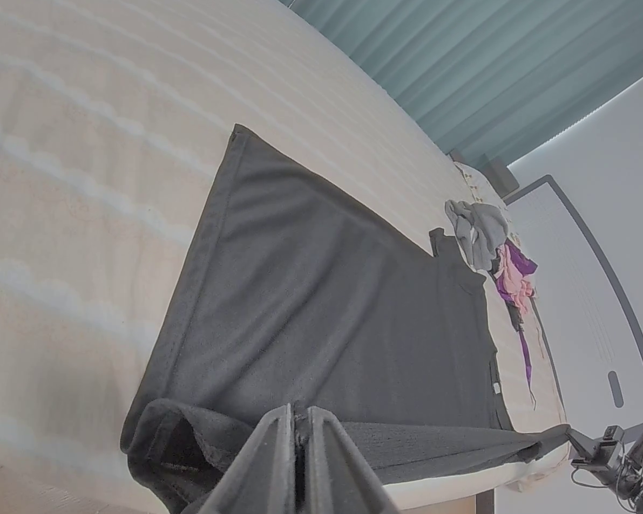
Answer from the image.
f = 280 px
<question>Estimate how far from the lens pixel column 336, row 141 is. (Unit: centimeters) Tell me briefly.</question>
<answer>Its depth is about 45.8 cm.</answer>
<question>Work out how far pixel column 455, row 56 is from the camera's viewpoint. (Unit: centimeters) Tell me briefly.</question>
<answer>Roughly 130.8 cm from the viewpoint.</answer>
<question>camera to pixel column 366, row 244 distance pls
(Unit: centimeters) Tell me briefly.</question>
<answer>Around 34.6 cm.</answer>
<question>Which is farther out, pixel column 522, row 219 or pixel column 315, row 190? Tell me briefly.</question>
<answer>It would be pixel column 522, row 219.</answer>
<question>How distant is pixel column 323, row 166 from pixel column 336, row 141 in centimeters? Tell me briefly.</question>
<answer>It comes to 10.9 cm.</answer>
